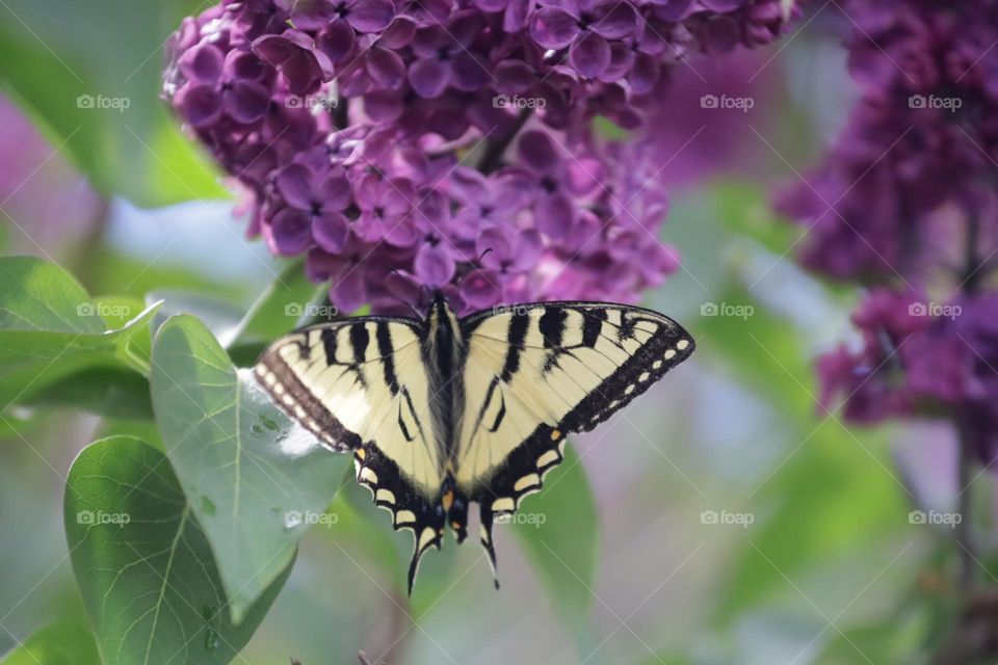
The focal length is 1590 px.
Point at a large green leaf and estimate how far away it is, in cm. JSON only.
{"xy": [236, 458], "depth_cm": 28.9}
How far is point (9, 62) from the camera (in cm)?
35.8
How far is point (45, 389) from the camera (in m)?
0.34
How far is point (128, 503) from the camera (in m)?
0.31
